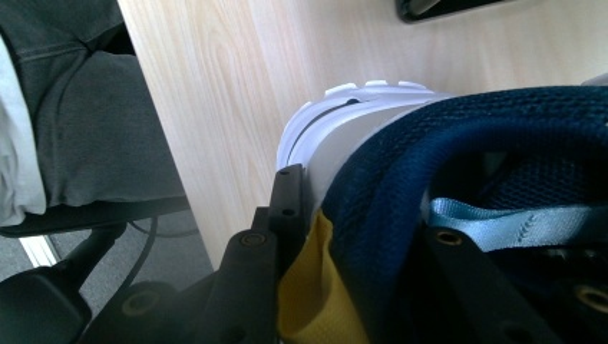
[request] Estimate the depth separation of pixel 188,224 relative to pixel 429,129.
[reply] 95.1 cm
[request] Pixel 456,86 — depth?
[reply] 27.8 cm
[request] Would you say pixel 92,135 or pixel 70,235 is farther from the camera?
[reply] pixel 70,235
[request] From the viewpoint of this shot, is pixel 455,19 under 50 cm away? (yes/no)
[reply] yes
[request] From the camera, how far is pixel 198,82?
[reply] 28.1 cm
